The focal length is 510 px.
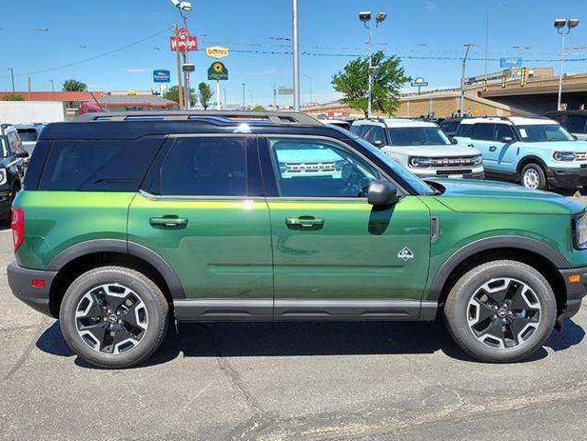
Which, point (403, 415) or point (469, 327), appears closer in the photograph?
point (403, 415)

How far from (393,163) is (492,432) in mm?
2032

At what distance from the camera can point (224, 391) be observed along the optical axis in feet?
11.4

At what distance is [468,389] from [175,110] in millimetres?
3224

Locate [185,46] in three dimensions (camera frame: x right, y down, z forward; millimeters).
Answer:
(-5827, -9435, 27493)

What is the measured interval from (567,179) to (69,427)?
11643 mm

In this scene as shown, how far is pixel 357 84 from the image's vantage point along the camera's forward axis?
40.3 m

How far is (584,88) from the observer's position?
194ft

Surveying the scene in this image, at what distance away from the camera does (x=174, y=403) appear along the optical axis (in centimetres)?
333

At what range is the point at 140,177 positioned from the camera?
3.71 m

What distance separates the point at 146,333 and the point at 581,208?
3383 millimetres

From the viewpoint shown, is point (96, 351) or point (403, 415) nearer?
point (403, 415)

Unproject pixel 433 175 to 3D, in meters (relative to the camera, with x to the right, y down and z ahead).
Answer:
(2.94, -0.94, 10.68)

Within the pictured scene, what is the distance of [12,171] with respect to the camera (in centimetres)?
964

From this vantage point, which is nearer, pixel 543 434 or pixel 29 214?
pixel 543 434

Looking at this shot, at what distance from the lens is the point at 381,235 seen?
3588mm

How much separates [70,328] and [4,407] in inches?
25.2

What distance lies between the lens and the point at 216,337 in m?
4.38

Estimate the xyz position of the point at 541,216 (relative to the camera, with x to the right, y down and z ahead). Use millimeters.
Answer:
(1792, -28, 3664)

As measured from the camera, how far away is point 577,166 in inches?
454

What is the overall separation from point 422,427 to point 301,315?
112cm
